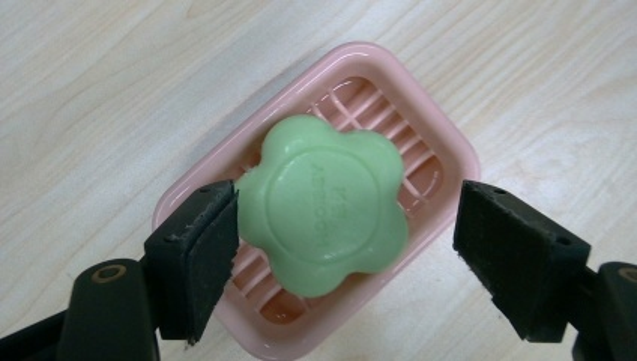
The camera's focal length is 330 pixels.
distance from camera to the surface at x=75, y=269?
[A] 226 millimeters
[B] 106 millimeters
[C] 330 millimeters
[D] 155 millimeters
[D] 155 millimeters
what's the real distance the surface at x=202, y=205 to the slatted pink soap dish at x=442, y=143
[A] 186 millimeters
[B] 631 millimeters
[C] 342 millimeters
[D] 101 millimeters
[D] 101 millimeters
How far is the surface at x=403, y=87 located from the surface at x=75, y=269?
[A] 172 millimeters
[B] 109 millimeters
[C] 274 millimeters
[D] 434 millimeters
[A] 172 millimeters
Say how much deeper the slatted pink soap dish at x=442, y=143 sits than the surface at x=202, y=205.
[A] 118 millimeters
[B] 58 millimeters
[B] 58 millimeters
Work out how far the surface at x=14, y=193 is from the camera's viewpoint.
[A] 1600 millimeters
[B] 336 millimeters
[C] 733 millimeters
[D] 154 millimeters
[D] 154 millimeters
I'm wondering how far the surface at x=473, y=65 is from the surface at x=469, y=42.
12 millimeters
